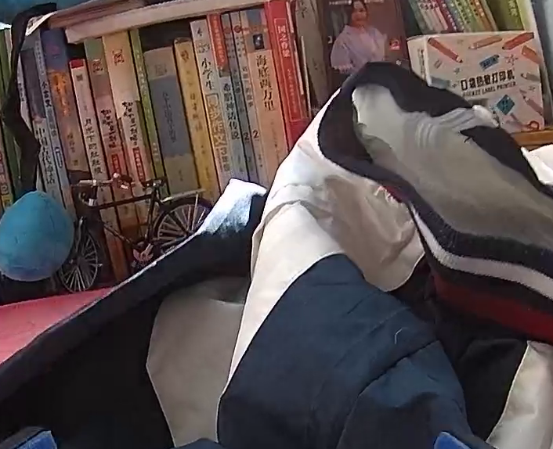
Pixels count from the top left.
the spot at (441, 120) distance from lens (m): 0.262
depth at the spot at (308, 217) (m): 0.244
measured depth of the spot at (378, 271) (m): 0.267
